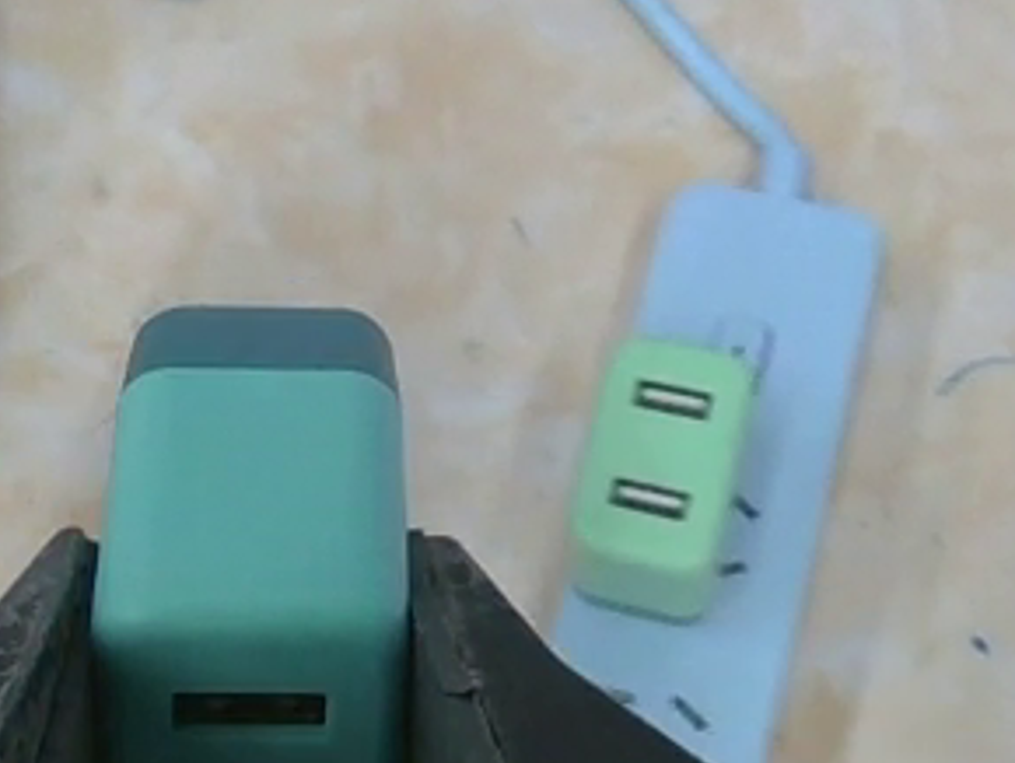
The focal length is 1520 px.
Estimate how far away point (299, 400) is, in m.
0.14
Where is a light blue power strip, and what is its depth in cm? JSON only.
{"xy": [761, 288], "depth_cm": 31.0}
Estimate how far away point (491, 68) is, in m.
0.37
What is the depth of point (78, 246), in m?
0.38
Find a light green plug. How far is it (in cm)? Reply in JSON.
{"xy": [656, 463], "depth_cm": 25.4}
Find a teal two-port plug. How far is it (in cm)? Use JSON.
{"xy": [253, 481], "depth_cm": 12.8}
